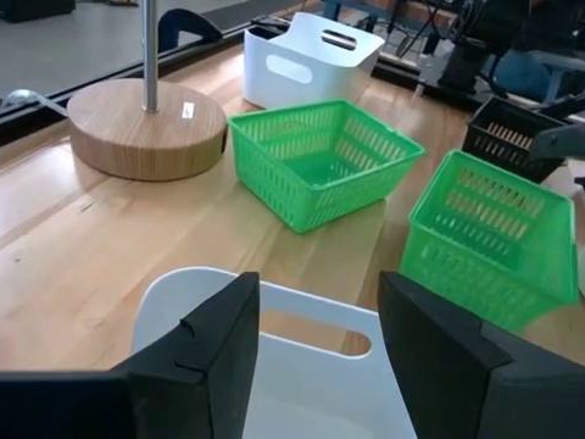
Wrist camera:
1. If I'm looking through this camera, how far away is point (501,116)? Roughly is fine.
Around 55 centimetres.
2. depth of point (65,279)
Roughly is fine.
Close to 25 centimetres.
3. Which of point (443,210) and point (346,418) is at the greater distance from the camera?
Point (443,210) is more distant.
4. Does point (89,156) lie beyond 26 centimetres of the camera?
Yes.
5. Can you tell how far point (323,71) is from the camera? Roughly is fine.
Somewhere near 44 centimetres.
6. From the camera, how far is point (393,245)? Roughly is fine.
The depth is 34 centimetres.
